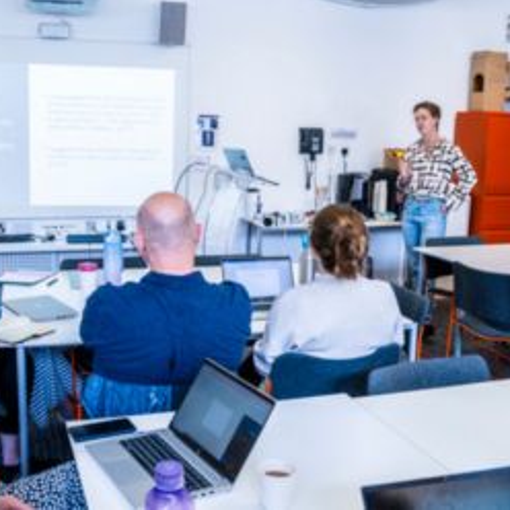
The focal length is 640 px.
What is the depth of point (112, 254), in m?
2.926
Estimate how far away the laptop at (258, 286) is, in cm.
291.2
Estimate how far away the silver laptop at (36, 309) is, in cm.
268.8
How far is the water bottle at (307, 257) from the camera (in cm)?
312.3
